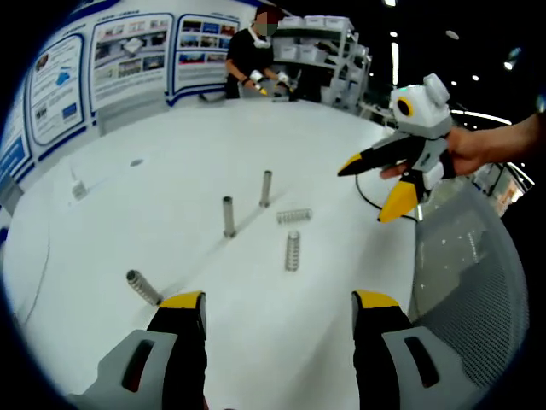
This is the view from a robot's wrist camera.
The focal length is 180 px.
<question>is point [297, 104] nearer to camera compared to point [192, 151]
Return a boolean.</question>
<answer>false</answer>
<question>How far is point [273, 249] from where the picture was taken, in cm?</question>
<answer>22.0 centimetres</answer>
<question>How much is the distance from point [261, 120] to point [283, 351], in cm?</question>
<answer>74.1 centimetres</answer>
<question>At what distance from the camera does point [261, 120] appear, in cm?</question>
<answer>67.7 centimetres</answer>
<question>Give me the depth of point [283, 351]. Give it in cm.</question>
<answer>13.0 centimetres</answer>
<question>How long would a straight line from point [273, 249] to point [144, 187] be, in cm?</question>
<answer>26.9 centimetres</answer>
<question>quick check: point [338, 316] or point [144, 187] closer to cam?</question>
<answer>point [338, 316]</answer>
